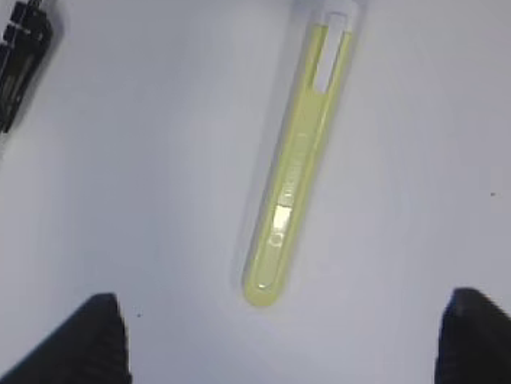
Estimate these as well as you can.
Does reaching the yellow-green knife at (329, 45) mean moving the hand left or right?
right
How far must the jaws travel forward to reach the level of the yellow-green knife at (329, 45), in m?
0.16 m
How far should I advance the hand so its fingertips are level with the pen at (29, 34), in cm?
16 cm
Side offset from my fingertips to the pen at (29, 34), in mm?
left 89 mm
